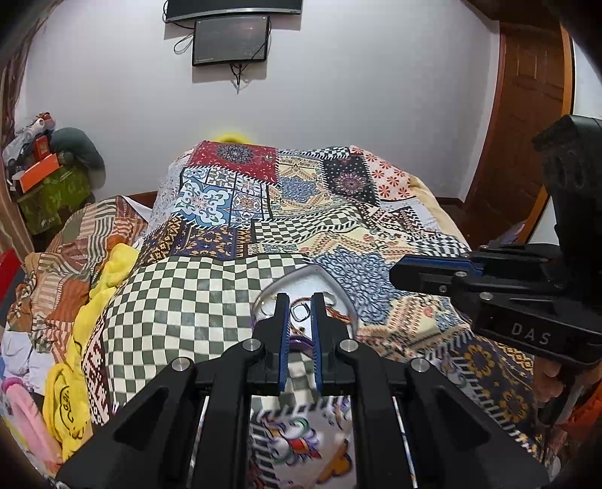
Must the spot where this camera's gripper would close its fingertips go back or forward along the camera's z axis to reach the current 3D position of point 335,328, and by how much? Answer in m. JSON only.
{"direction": "back", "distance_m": 0.039}

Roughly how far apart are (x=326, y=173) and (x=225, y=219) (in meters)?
0.376

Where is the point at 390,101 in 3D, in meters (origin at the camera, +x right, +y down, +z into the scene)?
(0.582, -0.927, 1.240)

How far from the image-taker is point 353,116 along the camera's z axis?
1.280 metres

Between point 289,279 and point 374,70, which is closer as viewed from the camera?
point 289,279

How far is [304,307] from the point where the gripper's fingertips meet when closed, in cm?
9.9

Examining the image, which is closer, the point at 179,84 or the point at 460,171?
the point at 179,84

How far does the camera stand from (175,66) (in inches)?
33.42

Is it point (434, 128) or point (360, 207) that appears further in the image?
point (434, 128)

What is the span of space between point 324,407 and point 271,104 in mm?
1367

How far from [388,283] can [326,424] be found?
7.27 inches

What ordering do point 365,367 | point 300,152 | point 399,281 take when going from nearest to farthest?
point 365,367 < point 399,281 < point 300,152

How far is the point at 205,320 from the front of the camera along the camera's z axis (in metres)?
0.211

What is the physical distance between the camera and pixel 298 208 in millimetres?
518

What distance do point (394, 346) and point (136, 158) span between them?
157.3cm

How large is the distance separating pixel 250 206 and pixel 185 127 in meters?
1.017

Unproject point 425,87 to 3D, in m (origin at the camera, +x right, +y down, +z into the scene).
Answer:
(0.871, -1.094, 1.182)

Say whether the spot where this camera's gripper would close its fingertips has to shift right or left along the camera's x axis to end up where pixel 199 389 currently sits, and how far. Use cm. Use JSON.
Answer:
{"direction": "left", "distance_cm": 3.4}

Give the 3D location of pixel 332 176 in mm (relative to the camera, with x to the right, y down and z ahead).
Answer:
(91, -198, 675)

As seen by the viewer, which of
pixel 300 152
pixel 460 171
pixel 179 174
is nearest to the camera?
pixel 179 174

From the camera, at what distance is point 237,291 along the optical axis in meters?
0.245

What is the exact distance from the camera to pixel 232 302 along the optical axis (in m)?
0.237

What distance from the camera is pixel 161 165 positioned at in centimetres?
119.3

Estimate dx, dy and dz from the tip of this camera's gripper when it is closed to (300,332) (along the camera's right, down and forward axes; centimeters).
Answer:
(-0.1, 4.7, 7.0)

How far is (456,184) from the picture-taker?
5.925ft

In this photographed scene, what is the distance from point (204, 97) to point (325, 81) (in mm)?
697

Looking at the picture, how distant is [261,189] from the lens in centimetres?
54.5
